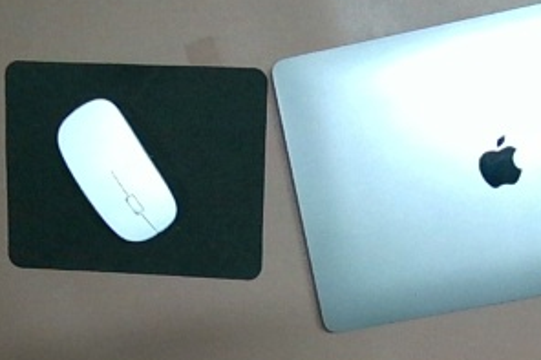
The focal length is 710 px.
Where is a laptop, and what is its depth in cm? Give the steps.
Pixel: (509, 156)
Endpoints: (477, 19), (533, 295)
Apparent size = sqrt((533 - 477)^2 + (295 - 19)^2) = 282 px
True size ≈ 20.9 cm
Depth = focal length * true size / apparent size = 710 * 20.9 / 282 = 52.6 cm
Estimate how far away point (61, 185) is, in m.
0.558
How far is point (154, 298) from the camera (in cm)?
56.9
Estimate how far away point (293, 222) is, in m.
0.551
